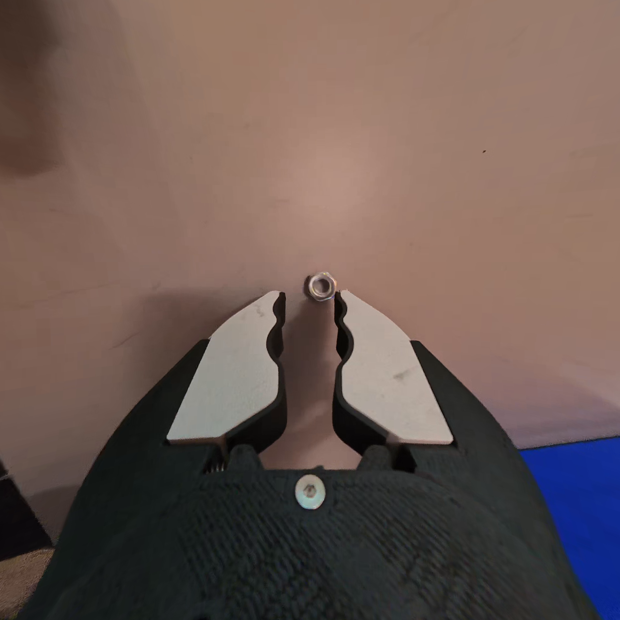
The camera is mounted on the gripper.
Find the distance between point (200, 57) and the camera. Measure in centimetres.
Around 12.9 centimetres
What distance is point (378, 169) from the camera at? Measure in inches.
Around 6.0 inches
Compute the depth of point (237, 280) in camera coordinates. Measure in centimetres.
Around 15.3 centimetres
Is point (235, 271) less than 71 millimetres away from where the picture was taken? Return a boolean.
False
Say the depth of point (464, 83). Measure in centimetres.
Around 15.1 centimetres
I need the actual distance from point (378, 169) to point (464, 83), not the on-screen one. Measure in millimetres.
Around 69 millimetres
